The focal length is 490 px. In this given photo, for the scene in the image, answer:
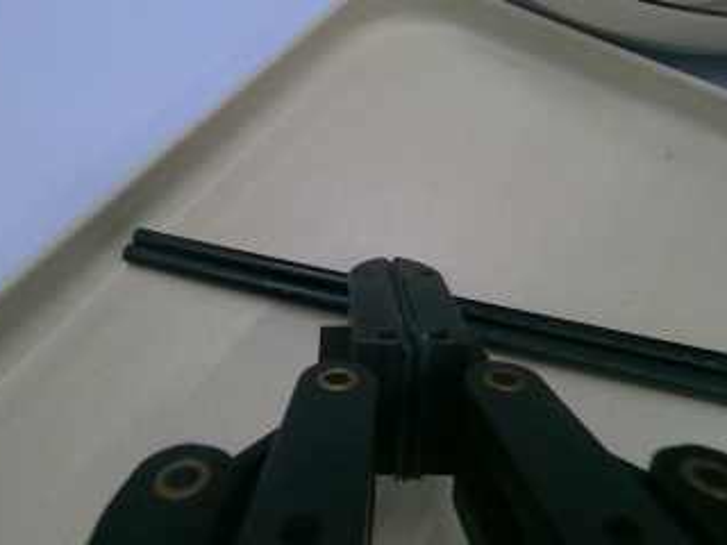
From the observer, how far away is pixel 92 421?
9.9 cm

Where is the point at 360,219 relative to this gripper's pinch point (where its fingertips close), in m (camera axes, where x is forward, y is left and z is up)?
(0.015, 0.005, 0.021)

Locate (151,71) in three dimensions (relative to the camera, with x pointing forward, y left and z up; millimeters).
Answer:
(152, 67, 64)

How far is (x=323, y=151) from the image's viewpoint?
139 mm

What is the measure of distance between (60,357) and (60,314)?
1.0 cm

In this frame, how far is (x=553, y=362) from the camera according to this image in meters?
0.104

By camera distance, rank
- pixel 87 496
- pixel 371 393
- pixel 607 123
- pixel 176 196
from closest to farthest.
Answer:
pixel 371 393, pixel 87 496, pixel 176 196, pixel 607 123

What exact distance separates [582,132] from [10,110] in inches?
6.71

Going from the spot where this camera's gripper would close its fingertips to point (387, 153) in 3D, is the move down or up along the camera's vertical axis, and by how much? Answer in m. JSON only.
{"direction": "up", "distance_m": 0.041}

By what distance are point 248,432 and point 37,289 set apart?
0.187ft

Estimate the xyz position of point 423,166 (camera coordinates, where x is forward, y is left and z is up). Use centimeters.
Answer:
(13.9, -1.7, 2.9)

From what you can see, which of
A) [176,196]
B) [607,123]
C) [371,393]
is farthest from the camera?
[607,123]

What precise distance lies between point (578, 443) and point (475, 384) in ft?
0.047

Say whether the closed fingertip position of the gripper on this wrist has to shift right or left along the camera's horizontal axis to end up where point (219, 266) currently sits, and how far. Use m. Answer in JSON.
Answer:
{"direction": "left", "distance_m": 0.038}

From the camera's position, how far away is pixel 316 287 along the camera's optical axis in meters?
0.116

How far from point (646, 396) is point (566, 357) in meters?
0.023

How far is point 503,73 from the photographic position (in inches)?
6.28

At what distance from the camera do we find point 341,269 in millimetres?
121

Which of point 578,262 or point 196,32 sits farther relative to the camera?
point 196,32

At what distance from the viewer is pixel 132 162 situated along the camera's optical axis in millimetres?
135

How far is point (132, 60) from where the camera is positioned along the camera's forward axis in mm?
154

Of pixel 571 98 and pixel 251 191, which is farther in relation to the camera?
pixel 571 98

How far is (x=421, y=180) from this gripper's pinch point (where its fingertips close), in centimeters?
4.1

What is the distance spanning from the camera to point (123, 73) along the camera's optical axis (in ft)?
0.495

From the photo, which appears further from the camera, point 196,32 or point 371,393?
point 196,32

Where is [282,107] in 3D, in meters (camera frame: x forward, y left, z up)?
(0.144, 0.024, 0.049)

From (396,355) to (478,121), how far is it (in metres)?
0.100
